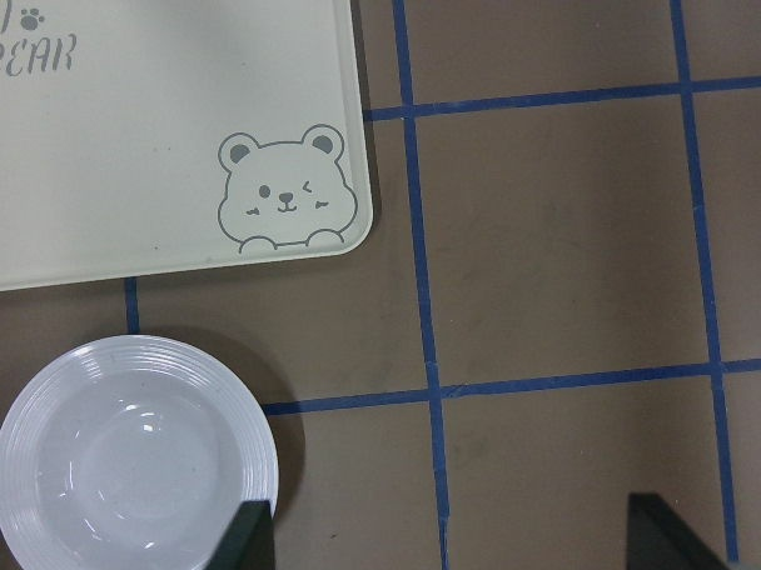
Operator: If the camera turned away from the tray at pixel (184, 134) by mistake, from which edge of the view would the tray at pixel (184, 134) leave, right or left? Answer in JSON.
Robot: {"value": "left"}
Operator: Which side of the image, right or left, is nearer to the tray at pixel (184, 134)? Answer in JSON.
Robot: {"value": "left"}
